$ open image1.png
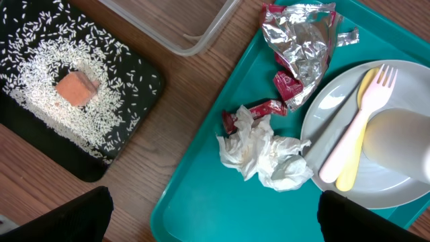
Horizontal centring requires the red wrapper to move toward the left.
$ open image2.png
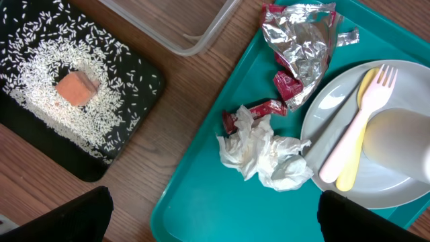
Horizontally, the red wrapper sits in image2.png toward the right.
